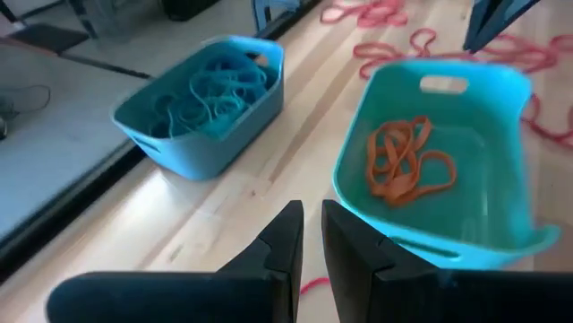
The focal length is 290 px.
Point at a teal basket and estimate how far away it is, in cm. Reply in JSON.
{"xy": [195, 153], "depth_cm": 22.1}
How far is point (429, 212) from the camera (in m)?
0.199
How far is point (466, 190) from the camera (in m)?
0.207
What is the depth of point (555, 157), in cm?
21.6
